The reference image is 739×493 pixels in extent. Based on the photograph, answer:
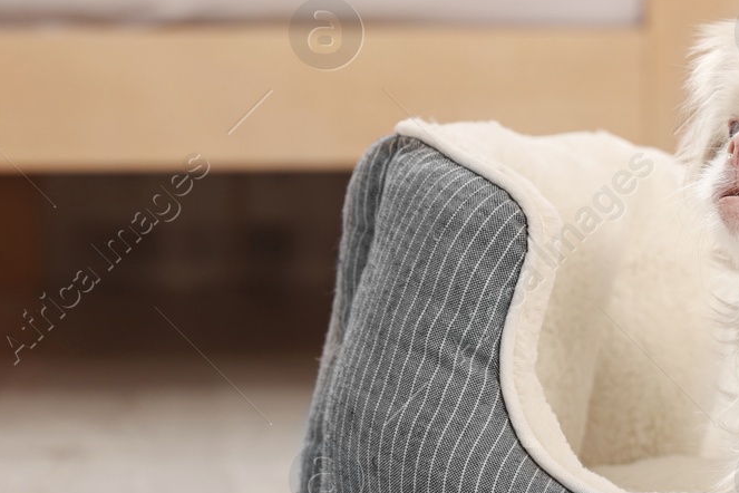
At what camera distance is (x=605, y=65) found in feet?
7.03

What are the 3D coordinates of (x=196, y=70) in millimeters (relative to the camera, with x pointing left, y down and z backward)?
(217, -223, -2155)

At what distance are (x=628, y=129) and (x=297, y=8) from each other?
45 cm

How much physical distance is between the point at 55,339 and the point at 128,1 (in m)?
0.91

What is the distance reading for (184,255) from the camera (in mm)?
3854

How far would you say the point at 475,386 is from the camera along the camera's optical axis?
98 cm

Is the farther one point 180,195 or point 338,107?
point 180,195

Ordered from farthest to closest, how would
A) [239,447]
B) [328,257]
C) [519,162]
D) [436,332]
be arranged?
[328,257]
[239,447]
[519,162]
[436,332]

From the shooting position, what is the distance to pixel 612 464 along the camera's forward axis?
1.39 meters

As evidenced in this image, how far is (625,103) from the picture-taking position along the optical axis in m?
2.15

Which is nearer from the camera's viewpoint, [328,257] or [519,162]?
[519,162]

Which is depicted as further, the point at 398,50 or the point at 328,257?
the point at 328,257

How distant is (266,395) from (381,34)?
19.8 inches

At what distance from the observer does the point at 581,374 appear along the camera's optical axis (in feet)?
4.15

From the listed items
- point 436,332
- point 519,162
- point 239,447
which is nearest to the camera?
point 436,332

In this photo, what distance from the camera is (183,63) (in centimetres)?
215

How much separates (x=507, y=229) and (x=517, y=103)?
1171 mm

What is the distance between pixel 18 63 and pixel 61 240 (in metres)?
1.76

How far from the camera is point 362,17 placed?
2.15 m

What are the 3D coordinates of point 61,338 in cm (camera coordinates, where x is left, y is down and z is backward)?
(52, 16, -292)

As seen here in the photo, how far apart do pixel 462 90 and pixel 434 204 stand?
1.14 metres

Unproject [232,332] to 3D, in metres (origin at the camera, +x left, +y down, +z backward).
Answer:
(0.23, 0.15, -2.91)

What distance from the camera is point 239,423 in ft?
6.70
